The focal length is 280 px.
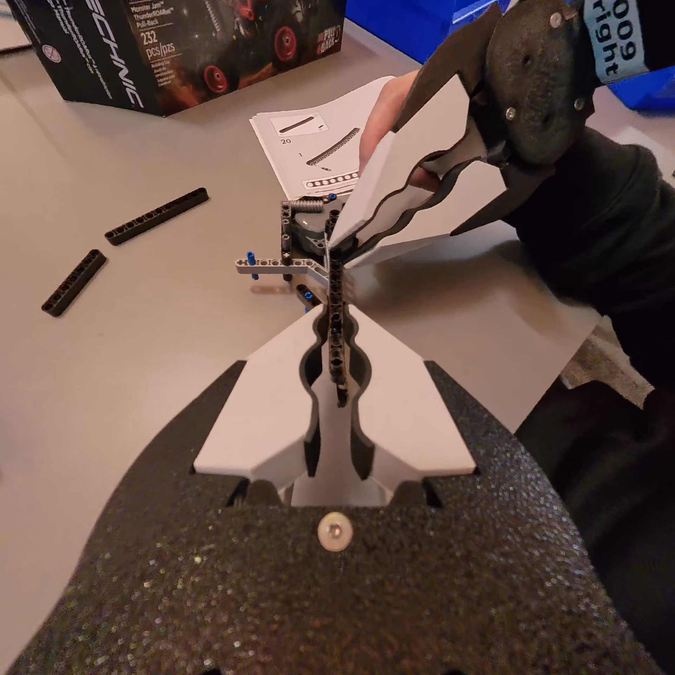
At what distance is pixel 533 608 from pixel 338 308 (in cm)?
12.2

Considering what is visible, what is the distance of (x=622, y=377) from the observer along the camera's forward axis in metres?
1.17

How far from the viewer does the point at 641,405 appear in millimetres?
1122

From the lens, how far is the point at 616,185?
0.695ft

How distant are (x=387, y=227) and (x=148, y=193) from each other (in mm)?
214

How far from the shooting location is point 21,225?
0.21 metres

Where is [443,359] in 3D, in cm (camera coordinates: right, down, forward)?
(8.4, 1.8, 22.6)

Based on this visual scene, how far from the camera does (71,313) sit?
0.20m

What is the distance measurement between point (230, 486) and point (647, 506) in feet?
0.79

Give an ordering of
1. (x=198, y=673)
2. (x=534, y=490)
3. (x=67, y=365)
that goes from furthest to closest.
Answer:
(x=67, y=365), (x=534, y=490), (x=198, y=673)

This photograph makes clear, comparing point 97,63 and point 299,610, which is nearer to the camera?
point 299,610

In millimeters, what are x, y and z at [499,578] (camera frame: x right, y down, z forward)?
(25, 38, 45)

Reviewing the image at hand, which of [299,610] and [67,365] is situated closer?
[299,610]

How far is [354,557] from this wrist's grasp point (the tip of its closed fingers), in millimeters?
117

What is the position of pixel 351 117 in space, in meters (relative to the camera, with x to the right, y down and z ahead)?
(0.015, -0.248, 0.319)

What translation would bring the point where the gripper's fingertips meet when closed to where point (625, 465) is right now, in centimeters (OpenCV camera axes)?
(18.8, 9.8, 3.2)

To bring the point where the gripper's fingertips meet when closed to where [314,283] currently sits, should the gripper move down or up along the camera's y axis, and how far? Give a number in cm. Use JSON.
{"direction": "up", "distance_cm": 3.0}

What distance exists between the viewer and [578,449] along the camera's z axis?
216 mm

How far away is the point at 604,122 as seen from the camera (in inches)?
16.54

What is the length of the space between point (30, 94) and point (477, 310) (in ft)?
1.51

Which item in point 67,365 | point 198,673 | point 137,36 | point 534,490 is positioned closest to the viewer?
point 198,673

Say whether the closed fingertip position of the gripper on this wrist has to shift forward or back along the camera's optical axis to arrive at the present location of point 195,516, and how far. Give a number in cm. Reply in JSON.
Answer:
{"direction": "back", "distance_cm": 9.7}

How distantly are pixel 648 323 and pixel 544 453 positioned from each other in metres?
0.16

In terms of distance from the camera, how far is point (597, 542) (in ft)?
0.54

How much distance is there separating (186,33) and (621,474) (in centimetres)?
48.1

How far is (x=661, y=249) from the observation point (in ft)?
0.72
